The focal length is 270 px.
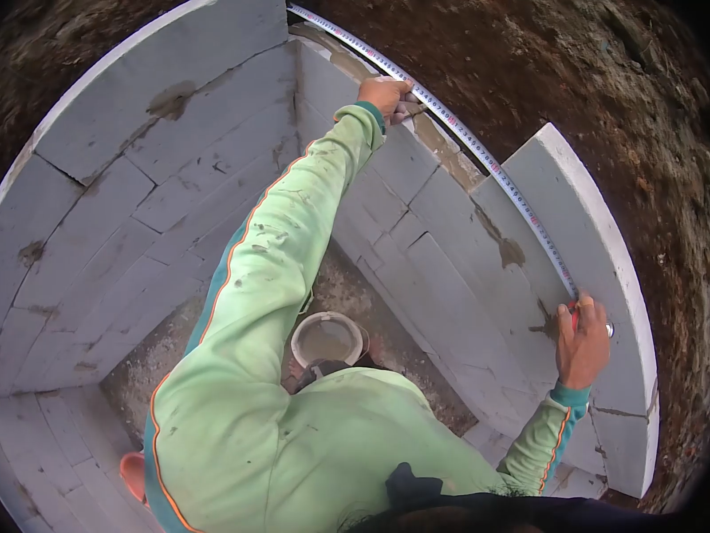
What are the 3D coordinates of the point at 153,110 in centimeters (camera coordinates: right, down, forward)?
(-41.9, -33.1, 38.7)

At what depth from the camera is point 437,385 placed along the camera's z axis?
4.406 feet

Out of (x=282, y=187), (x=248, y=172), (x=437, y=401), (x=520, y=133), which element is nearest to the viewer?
(x=282, y=187)

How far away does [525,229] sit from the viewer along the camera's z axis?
386mm

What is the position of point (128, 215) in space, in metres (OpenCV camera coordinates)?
(-0.636, -0.142, 0.565)

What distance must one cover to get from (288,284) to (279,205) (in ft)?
0.28

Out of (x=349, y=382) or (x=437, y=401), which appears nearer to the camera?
(x=349, y=382)

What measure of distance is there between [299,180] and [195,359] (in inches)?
8.70

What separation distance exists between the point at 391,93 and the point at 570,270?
0.38m

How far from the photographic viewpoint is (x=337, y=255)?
141.8 cm

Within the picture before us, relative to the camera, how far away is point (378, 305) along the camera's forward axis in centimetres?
139.5

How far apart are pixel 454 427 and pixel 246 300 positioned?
4.963 ft

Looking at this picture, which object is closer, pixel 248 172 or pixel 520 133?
pixel 520 133

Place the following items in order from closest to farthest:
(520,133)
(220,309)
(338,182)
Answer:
1. (220,309)
2. (338,182)
3. (520,133)

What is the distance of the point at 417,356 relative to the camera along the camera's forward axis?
4.487ft

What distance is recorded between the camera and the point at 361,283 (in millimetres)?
1412

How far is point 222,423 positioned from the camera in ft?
0.50

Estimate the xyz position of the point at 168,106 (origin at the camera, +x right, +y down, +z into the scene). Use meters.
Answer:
(-0.396, -0.346, 0.411)

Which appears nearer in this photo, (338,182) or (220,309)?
(220,309)

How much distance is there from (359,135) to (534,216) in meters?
0.28

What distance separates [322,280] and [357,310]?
241mm

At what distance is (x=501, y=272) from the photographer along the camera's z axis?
0.50m

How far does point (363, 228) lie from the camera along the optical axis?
3.315ft
